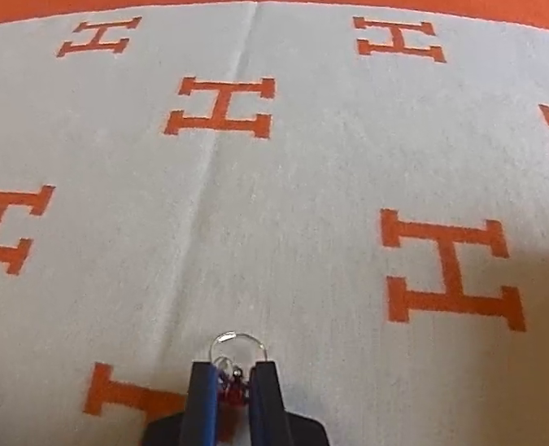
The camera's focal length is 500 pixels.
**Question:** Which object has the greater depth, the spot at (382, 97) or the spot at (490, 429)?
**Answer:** the spot at (382, 97)

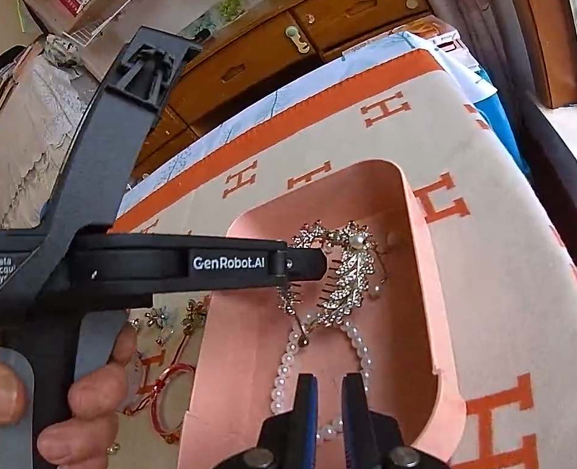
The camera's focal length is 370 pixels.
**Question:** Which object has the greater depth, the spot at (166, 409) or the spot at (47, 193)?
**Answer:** the spot at (47, 193)

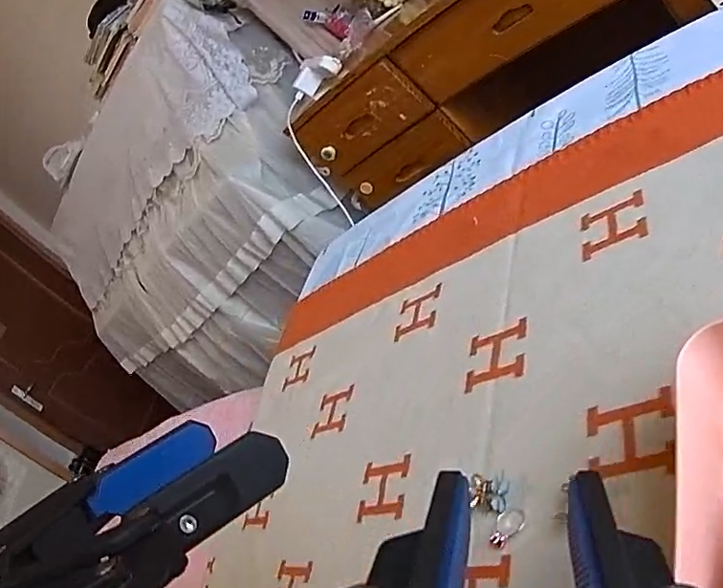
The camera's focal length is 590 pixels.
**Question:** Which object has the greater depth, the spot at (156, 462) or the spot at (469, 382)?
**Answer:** the spot at (469, 382)

